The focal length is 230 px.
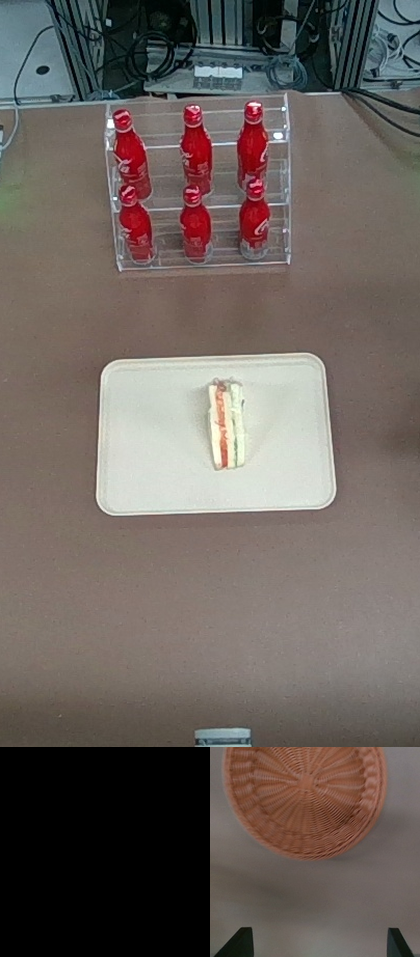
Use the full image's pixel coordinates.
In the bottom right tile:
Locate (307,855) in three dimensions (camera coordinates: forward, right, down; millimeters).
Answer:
(462, -14, 7)

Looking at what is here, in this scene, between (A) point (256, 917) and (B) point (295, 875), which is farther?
(A) point (256, 917)

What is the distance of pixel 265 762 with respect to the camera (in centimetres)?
45.5

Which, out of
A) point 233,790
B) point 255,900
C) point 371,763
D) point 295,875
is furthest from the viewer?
point 255,900

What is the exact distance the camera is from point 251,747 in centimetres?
43.7

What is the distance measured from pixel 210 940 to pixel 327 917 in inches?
13.48

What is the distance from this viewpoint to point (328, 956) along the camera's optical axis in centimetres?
61.7

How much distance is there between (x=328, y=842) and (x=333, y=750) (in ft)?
0.565

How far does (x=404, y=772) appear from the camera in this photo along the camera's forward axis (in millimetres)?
424

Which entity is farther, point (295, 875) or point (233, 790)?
point (295, 875)

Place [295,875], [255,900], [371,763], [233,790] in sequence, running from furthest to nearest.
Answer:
[255,900] > [295,875] > [233,790] > [371,763]

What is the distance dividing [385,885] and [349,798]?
0.713 ft

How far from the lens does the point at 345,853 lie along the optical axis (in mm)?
503

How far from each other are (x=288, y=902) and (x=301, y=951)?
0.527ft

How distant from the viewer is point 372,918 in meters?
0.552

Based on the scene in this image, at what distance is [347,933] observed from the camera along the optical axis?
0.580 meters

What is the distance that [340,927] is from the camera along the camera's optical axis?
57.6 cm

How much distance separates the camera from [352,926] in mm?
570

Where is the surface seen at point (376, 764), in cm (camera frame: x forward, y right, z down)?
(38.1, 10.3, -14.7)

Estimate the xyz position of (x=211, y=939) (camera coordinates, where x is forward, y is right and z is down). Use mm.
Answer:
(658, -285, 243)

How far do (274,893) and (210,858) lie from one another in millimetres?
169

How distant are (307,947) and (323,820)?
14.00 inches

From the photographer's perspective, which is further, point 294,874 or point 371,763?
point 294,874
